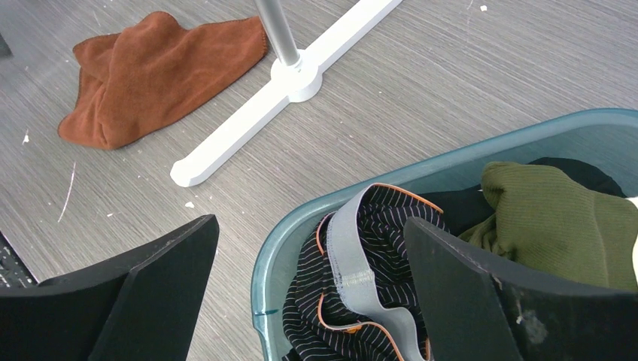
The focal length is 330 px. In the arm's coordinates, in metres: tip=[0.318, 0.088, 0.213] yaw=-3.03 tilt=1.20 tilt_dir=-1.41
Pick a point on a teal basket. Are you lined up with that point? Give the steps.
Teal basket: at (590, 135)
Spot straight below the gripper: (328, 249)
Gap right in the image ≈ 0.208 m
Gap up in the image ≈ 0.085 m
Image right, in the arm's axes = (cos(yaw), sin(yaw)) = (cos(-3.03), sin(-3.03)) = (-0.994, -0.111)
Image up, in the arm's axes = (-sin(yaw), cos(yaw)) = (0.111, -0.994)
Move = gap right · image right + gap up · image up = 0.208 · (-0.994, -0.111) + 0.085 · (0.111, -0.994) = (-0.197, -0.108) m
Target = tip + move = (0.318, 0.088) + (-0.197, -0.108) = (0.121, -0.020) m
Length of the move = √((-0.197)² + (-0.108)²) = 0.225 m
Lined up (within 0.02 m)? 0.225 ≥ 0.02, so no
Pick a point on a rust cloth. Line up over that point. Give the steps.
Rust cloth: at (156, 68)
Spot straight below the gripper: (328, 249)
Gap right in the image ≈ -0.211 m
Gap up in the image ≈ 0.227 m
Image right, in the arm's axes = (cos(yaw), sin(yaw)) = (cos(-3.03), sin(-3.03)) = (-0.994, -0.111)
Image up, in the arm's axes = (-sin(yaw), cos(yaw)) = (0.111, -0.994)
Move = gap right · image right + gap up · image up = -0.211 · (-0.994, -0.111) + 0.227 · (0.111, -0.994) = (0.235, -0.202) m
Target = tip + move = (0.318, 0.088) + (0.235, -0.202) = (0.553, -0.114) m
Length of the move = √(0.235² + (-0.202)²) = 0.310 m
Already lined up (within 0.02 m)? 0.310 ≥ 0.02, so no
